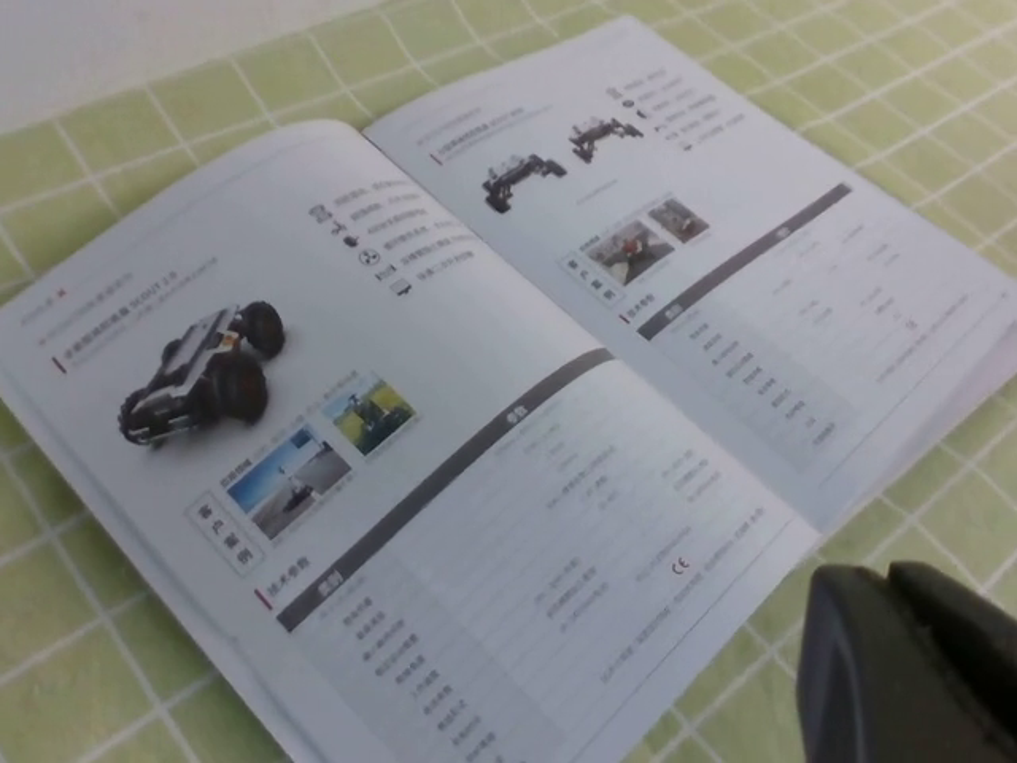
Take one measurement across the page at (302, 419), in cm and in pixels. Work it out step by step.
Real size ~ 32.0 cm
Endpoints: (100, 238), (646, 727)
Apparent size = sqrt((646 - 100)**2 + (727 - 238)**2) = 733 px
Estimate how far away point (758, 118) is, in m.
0.606
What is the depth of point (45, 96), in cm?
50.8
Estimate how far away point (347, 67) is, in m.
0.591
